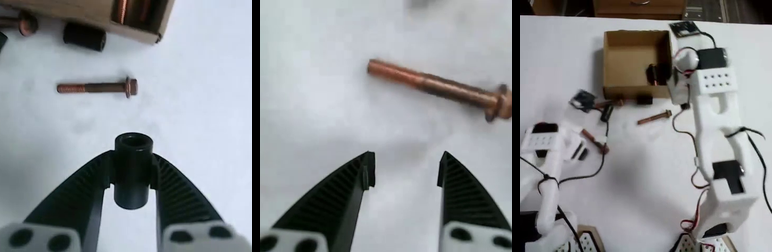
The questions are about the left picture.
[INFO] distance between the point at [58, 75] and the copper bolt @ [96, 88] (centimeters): 4.0
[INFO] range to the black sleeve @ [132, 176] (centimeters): 12.6
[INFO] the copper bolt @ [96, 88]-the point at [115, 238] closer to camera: copper bolt @ [96, 88]
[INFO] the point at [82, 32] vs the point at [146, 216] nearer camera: point at [82, 32]
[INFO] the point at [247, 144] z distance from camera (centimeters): 23.1
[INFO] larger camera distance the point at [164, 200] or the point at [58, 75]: point at [58, 75]
